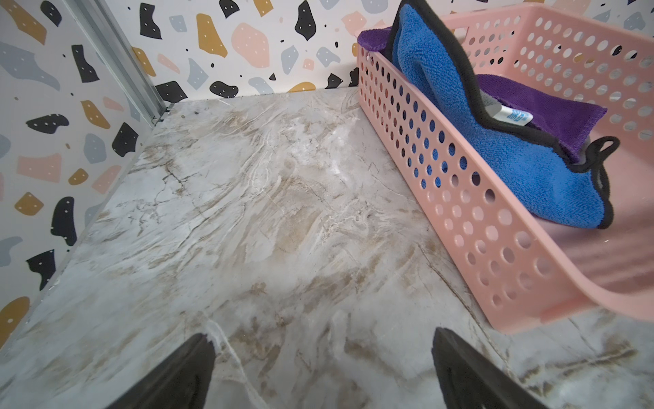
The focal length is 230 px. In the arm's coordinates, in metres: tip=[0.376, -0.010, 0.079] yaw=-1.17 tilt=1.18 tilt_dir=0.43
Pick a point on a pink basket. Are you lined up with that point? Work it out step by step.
Pink basket: pixel (539, 270)
Going straight down, the gripper lands at: (329, 369)
Offset right in the image ≈ 0.100 m
Offset up in the image ≈ 0.026 m
Image right, in the arm's axes = (cos(yaw), sin(yaw)) = (cos(-1.17), sin(-1.17)) = (0.390, -0.921)
Image up, in the arm's axes = (-sin(yaw), cos(yaw)) = (0.921, 0.390)
Move = offset right × image right + offset up × image up = 0.100 × (0.390, -0.921) + 0.026 × (0.921, 0.390) = (0.063, -0.082) m
Goal = tip + move = (0.376, -0.010) + (0.063, -0.082) = (0.439, -0.092) m
Length of the move = √(0.063² + (-0.082)²) = 0.103 m
Lined up (within 0.02 m)? 0.103 ≥ 0.02, so no
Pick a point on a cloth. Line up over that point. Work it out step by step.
Cloth: pixel (562, 191)
Going straight down, the gripper lands at: (329, 369)
Offset right in the image ≈ 0.184 m
Offset up in the image ≈ 0.103 m
Image right, in the arm's axes = (cos(yaw), sin(yaw)) = (cos(-1.17), sin(-1.17)) = (0.390, -0.921)
Image up, in the arm's axes = (-sin(yaw), cos(yaw)) = (0.921, 0.390)
Move = offset right × image right + offset up × image up = 0.184 × (0.390, -0.921) + 0.103 × (0.921, 0.390) = (0.167, -0.129) m
Goal = tip + move = (0.376, -0.010) + (0.167, -0.129) = (0.543, -0.139) m
Length of the move = √(0.167² + (-0.129)²) = 0.211 m
Already lined up (within 0.02 m)? 0.211 ≥ 0.02, so no
